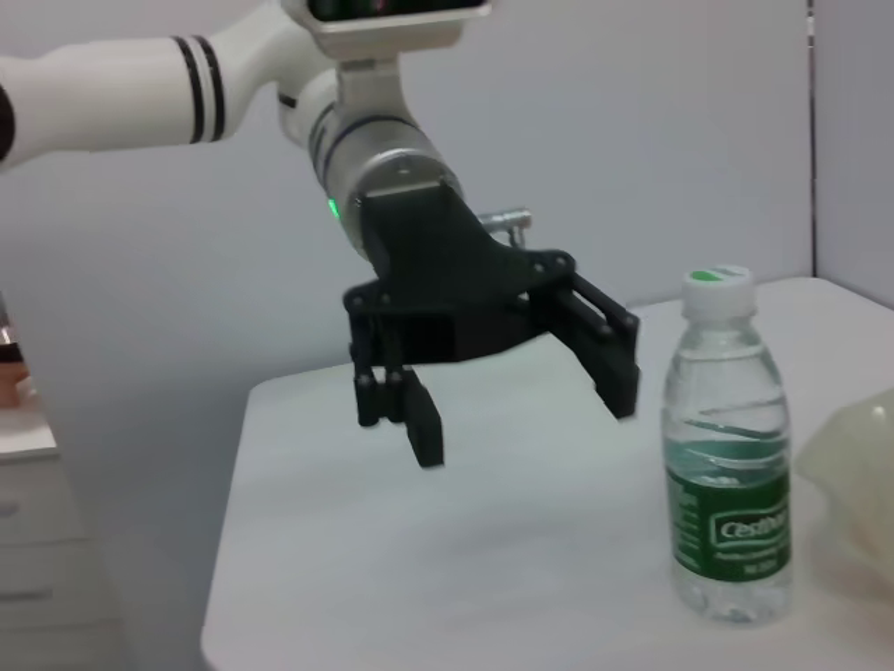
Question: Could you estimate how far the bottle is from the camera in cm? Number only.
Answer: 39.4

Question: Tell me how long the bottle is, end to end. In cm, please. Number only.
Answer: 17.9

